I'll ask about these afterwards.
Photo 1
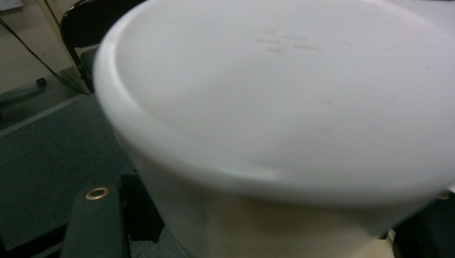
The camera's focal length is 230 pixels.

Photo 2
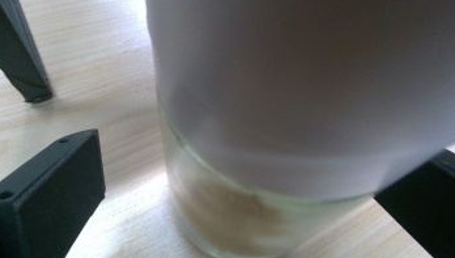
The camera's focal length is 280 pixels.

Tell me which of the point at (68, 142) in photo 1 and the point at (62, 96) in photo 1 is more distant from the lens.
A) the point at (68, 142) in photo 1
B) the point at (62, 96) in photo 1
B)
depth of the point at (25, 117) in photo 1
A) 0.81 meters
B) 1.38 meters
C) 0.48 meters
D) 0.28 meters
B)
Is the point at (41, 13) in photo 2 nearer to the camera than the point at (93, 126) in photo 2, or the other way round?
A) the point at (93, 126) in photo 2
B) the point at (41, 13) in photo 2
A)
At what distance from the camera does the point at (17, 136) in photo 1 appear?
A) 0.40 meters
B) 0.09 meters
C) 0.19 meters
A)
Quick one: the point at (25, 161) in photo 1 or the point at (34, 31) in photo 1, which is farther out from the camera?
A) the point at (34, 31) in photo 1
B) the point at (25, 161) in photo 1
A)
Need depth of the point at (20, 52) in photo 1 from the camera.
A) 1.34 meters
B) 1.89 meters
A)
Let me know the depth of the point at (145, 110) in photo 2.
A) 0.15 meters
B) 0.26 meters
A)
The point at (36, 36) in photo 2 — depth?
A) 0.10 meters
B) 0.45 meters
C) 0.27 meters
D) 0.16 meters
D)
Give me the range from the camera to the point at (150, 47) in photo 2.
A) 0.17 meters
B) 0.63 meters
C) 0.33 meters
A)
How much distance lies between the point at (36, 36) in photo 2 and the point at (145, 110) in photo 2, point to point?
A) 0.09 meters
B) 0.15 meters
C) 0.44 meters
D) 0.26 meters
A)
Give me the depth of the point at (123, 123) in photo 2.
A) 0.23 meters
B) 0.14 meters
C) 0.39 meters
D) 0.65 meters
B)
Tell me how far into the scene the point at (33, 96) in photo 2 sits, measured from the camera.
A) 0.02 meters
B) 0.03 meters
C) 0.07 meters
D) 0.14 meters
D)
